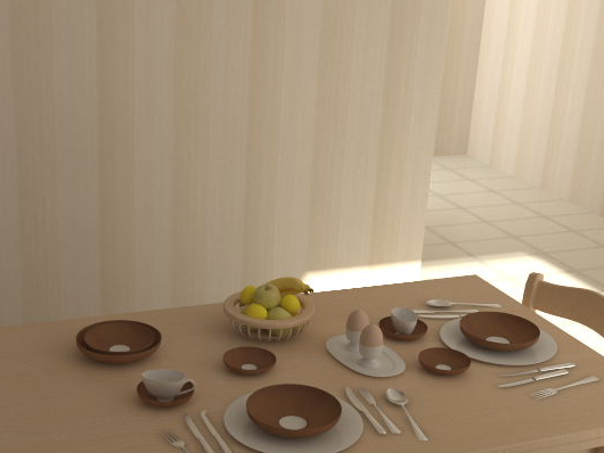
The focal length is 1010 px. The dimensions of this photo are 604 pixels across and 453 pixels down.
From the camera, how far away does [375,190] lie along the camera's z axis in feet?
15.0

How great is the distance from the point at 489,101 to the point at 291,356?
210 inches

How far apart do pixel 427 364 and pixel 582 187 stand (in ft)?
14.5

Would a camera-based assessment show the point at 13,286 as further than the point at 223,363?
Yes

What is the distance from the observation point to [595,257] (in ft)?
18.6

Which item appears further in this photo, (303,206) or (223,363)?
(303,206)

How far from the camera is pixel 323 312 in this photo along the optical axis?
274cm

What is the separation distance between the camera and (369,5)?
426cm

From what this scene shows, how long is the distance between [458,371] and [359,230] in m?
2.23

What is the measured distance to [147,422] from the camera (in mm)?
2115

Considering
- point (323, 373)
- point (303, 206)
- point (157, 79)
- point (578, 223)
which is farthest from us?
point (578, 223)

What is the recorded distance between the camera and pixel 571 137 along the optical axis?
6.65m

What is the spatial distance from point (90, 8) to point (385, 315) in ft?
5.94

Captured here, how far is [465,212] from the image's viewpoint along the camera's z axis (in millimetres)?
6356

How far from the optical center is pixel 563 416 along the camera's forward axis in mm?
2256

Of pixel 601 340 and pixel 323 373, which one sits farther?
pixel 601 340

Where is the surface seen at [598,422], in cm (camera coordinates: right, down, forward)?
(66, 44, 224)

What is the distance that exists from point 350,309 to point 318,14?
1.79 meters

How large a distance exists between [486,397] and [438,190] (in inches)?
179

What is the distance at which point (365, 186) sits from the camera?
4527 mm

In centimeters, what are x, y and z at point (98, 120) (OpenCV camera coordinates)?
(-79, -41, 394)

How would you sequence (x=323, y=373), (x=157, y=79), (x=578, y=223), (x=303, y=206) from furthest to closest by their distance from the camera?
(x=578, y=223) > (x=303, y=206) > (x=157, y=79) > (x=323, y=373)

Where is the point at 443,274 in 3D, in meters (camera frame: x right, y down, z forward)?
(0.74, 0.25, 5.27)
